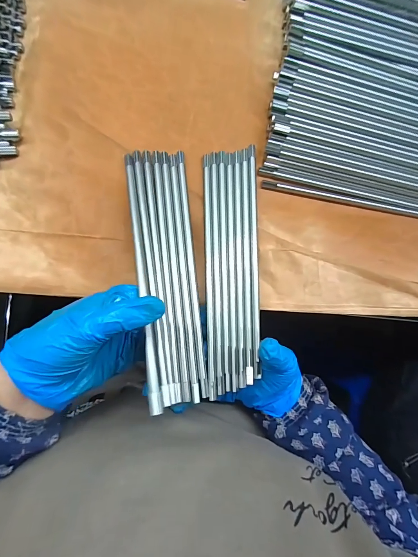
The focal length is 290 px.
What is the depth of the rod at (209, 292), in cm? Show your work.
Edge pixels: (207, 153), (209, 401)
Actual size ≈ 23.7 cm
Size in the image = sqrt((209 - 207)^2 + (401 - 153)^2) = 248 px
Depth = focal length * actual size / size in the image = 290 * 23.7 / 248 = 27.7 cm
